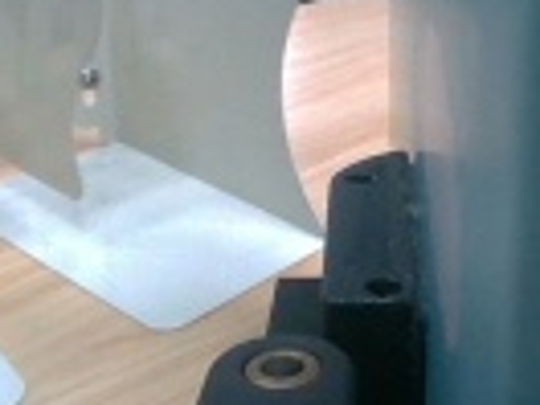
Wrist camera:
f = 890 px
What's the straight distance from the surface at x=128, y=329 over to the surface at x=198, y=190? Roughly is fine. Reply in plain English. My estimate is 0.10m.
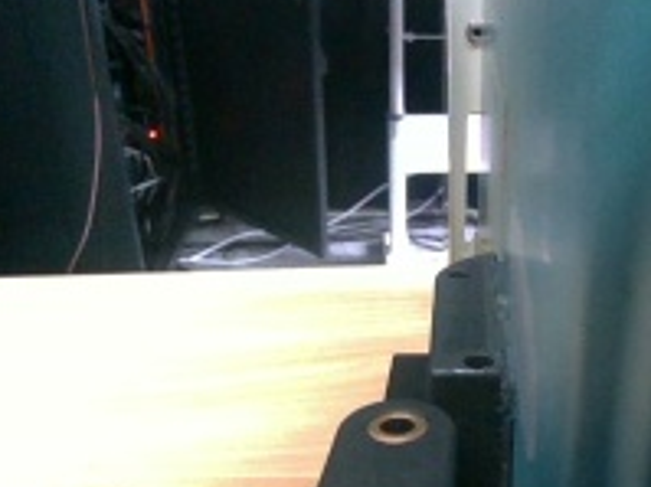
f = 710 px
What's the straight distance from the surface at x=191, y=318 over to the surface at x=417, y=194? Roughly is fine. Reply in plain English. My estimate is 1.72m.
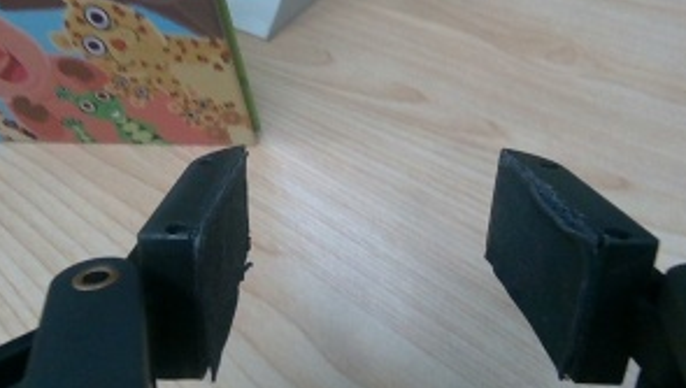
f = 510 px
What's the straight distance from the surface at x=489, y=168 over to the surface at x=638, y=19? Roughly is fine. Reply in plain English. My estimate is 0.12m.
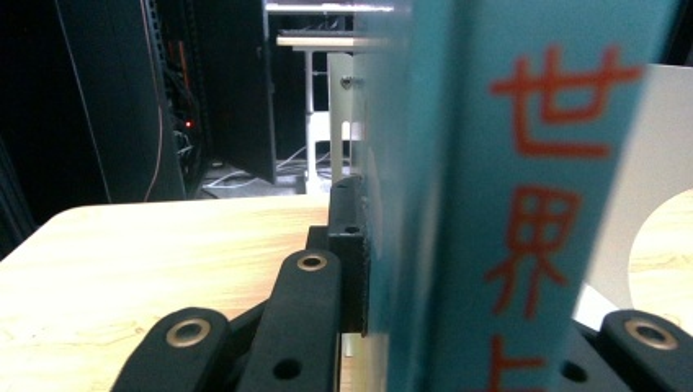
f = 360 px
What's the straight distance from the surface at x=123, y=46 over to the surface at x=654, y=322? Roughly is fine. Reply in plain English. My estimate is 1.37m.
